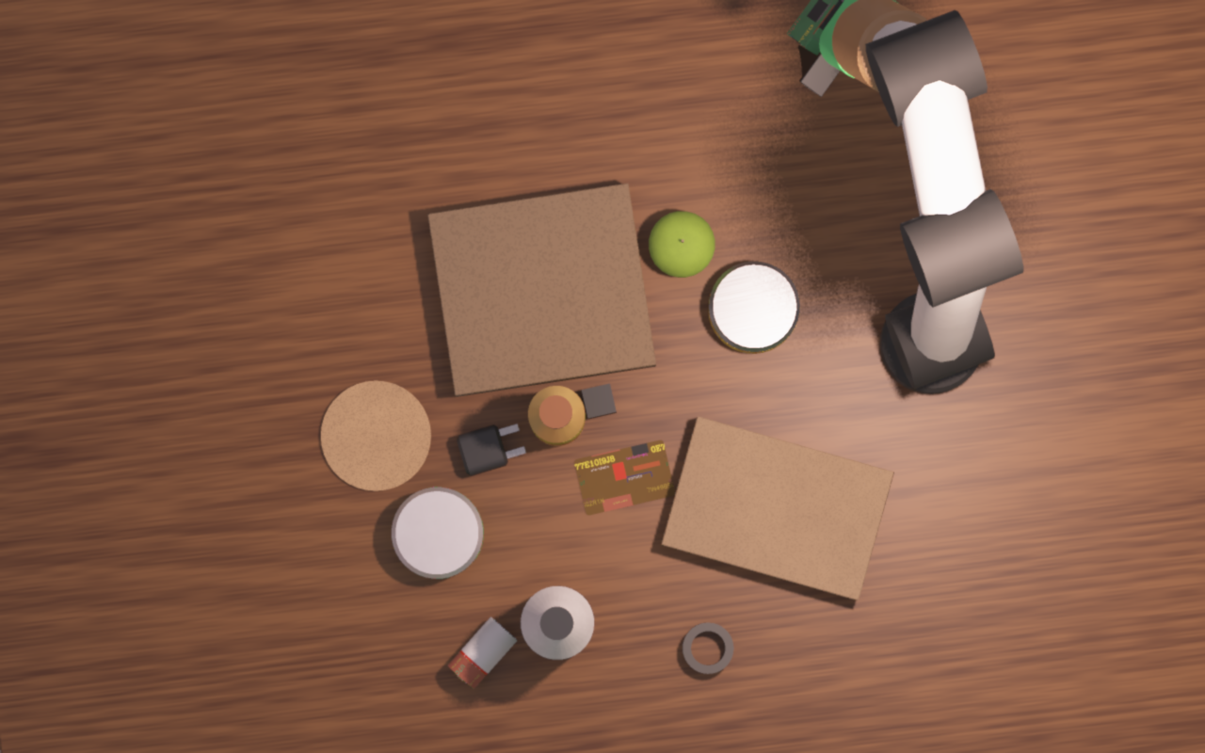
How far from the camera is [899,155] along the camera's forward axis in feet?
12.109

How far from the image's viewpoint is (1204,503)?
367.3 cm

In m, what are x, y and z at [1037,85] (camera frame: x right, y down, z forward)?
(0.410, -0.275, 3.694)

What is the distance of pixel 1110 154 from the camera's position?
145.31 inches

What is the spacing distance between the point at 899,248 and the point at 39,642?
887 mm

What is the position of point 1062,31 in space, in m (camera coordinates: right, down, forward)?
(0.434, -0.325, 3.697)

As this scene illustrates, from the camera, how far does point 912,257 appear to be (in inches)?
124.89

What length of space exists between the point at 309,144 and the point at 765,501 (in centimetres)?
54.5

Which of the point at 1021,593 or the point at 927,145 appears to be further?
the point at 1021,593

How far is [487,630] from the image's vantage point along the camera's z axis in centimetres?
363.8

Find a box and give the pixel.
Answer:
(541, 290)

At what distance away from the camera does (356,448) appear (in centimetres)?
367.2

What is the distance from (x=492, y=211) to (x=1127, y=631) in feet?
2.334

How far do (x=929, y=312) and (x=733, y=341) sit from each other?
13.50 inches

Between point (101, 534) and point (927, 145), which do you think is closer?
point (927, 145)

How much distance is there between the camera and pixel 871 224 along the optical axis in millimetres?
3687

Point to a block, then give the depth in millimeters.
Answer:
[599, 401], 3651 millimeters

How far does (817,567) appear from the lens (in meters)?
3.637
